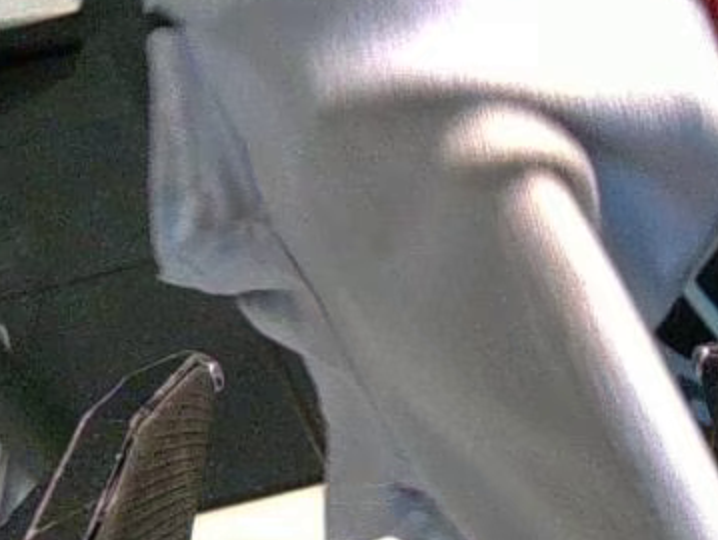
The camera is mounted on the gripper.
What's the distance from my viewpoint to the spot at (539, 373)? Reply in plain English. In this image, the depth of the spot at (539, 373) is roughly 7.6 centimetres.
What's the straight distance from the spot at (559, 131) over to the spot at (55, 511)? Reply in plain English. A string stretched from the spot at (559, 131) to the spot at (55, 511) would measure 6.2 centimetres.
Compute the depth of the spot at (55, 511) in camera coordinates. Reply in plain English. The scene depth at the spot at (55, 511) is 7.7 centimetres.
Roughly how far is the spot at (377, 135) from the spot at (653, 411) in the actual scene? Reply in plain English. Going straight from the spot at (377, 135) to the spot at (653, 411) covers 4.1 centimetres.
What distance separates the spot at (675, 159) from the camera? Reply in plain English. Measured from the camera, the spot at (675, 159) is 9.9 centimetres away.
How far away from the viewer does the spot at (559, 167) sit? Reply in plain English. The distance from the camera to the spot at (559, 167) is 7.7 centimetres.
